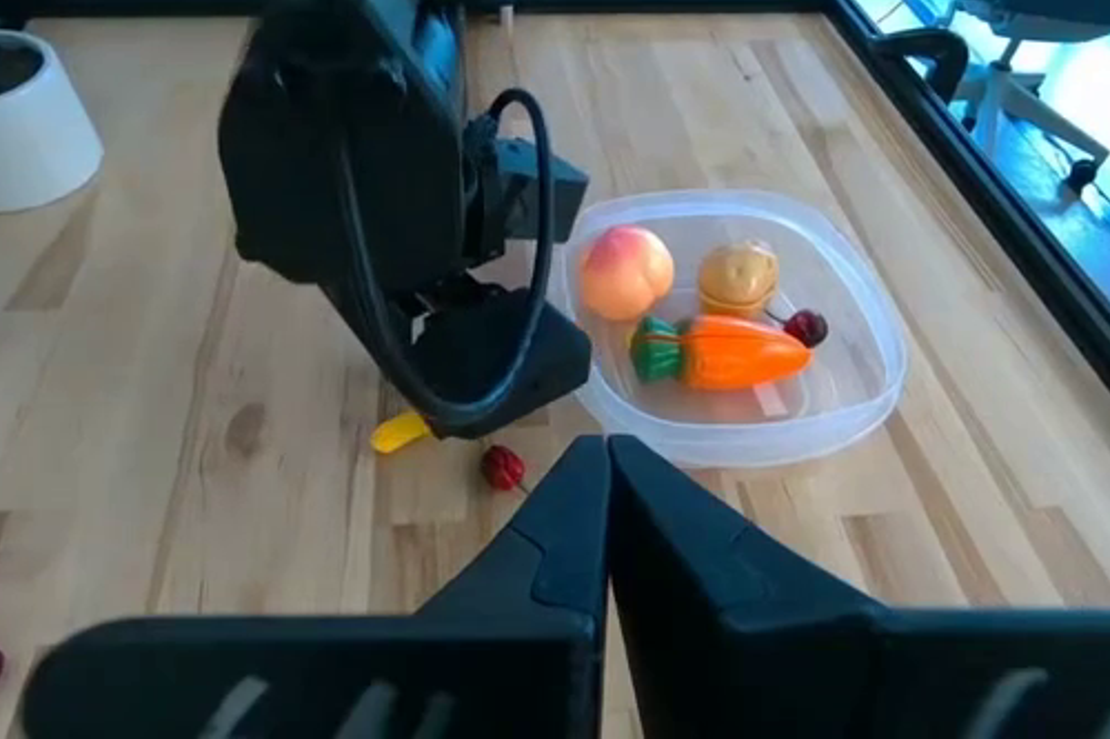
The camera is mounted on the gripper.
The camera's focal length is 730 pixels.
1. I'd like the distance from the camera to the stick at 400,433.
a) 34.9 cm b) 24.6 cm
a
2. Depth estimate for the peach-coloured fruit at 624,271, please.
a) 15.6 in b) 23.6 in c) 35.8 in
a
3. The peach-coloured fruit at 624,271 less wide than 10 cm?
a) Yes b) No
a
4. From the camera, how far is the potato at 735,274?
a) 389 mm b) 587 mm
a
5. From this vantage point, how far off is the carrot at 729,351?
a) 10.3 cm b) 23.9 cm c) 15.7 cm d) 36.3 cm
d
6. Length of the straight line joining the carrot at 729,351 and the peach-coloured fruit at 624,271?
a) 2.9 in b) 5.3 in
a
